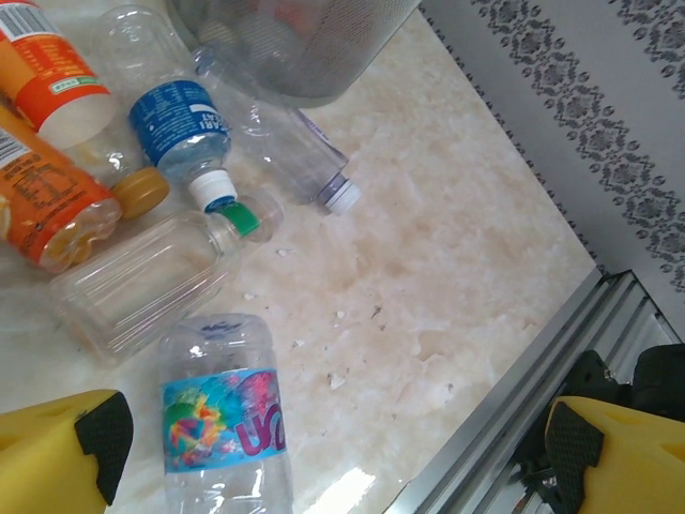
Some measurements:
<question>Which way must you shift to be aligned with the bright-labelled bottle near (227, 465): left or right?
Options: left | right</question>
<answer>left</answer>
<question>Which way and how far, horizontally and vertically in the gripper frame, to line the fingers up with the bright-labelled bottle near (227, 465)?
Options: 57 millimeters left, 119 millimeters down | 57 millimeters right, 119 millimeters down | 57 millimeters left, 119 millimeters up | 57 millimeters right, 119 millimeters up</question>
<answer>57 millimeters left, 119 millimeters down</answer>
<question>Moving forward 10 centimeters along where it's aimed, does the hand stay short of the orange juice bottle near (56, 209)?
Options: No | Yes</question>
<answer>Yes</answer>
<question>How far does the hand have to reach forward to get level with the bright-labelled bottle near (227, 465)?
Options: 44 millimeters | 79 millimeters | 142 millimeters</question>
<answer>79 millimeters</answer>
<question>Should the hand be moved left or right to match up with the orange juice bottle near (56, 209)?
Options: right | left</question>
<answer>left</answer>
